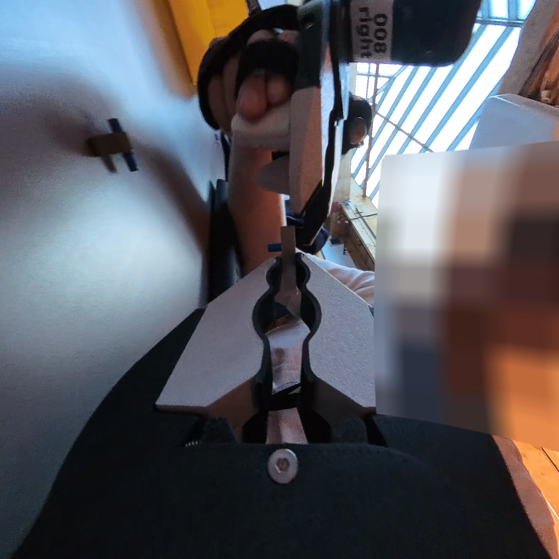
Prompt: In this picture, how far from the camera is the spot at (244, 355)?
Response: 0.078 m

Prompt: In this picture, how far from the camera is the spot at (168, 266)?
Response: 0.176 m

Prompt: In this picture, how far from the camera is the spot at (168, 325)?
Response: 0.159 m

Prompt: In this picture, how far from the camera is the spot at (274, 106)?
Response: 0.161 m

